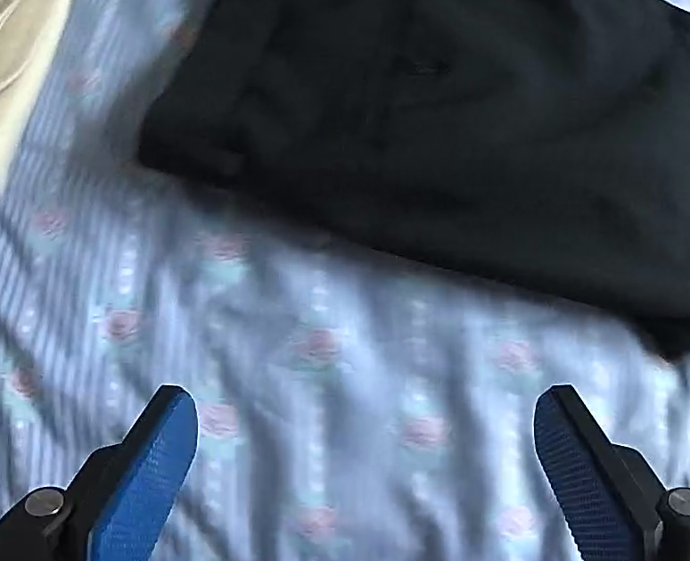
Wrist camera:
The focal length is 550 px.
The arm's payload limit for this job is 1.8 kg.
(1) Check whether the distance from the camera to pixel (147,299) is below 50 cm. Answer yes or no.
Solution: yes
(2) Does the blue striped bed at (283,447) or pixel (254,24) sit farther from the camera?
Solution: pixel (254,24)
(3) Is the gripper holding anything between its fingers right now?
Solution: No, its fingers are open with nothing gripped between them.
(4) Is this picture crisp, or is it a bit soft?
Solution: A bit soft and blurry
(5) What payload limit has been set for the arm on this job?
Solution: The arm's payload limit is 1.8 kg.
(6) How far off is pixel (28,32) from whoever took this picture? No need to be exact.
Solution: 23 cm
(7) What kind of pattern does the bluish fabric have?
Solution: It has stripes with small pink roses scattered over it.
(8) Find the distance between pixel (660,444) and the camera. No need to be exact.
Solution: 25 cm
